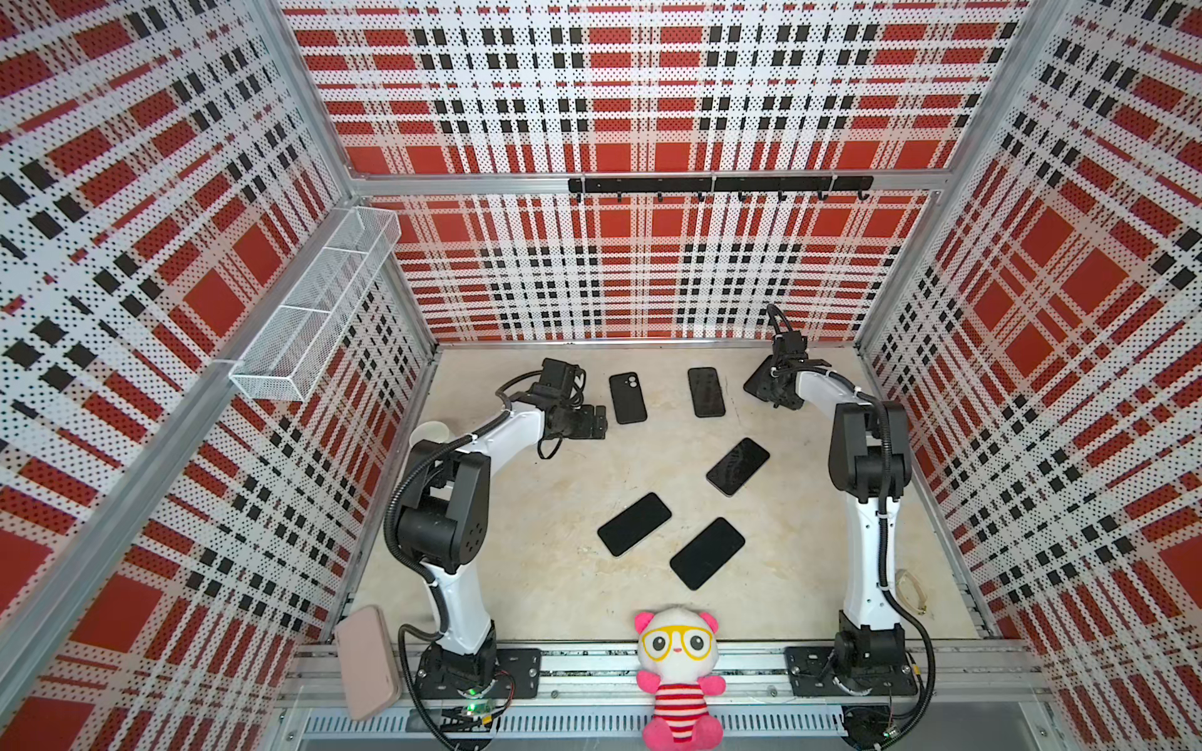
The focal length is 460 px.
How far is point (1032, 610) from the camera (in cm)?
76.7
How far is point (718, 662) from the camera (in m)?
0.727
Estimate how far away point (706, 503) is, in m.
0.948
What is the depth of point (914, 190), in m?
0.949
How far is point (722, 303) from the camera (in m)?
1.204
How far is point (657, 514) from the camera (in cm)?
92.2
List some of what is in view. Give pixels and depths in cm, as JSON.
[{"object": "black phone", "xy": [649, 512], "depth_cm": 93.0}, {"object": "pink panda plush toy", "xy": [677, 649], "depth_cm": 70.2}, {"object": "black phone case", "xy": [630, 405], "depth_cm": 110.0}, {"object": "black phone", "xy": [718, 541], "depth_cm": 89.5}]
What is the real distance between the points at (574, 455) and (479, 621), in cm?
42.8
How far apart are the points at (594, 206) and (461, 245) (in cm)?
32.1
